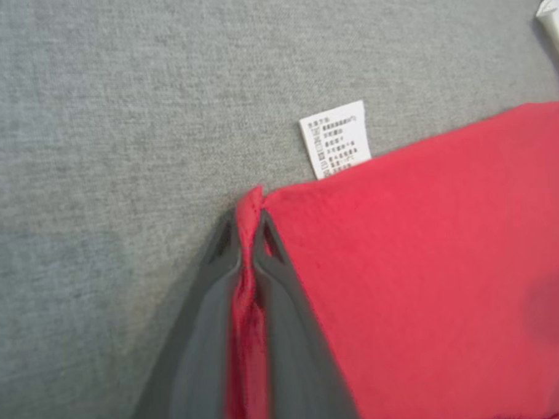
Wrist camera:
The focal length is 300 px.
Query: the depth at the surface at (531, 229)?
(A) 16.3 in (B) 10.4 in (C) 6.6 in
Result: (C) 6.6 in
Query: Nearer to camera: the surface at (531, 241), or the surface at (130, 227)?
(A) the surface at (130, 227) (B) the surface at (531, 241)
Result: (A) the surface at (130, 227)
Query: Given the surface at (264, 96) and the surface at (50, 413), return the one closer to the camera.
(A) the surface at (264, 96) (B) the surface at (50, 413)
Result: (B) the surface at (50, 413)
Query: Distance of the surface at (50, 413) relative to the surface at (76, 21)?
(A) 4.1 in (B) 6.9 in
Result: (A) 4.1 in
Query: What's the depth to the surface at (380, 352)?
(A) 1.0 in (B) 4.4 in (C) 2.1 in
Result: (B) 4.4 in
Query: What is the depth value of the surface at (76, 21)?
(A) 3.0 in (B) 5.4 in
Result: (A) 3.0 in
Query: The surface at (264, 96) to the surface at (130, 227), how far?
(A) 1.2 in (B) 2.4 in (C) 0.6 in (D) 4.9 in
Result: (B) 2.4 in
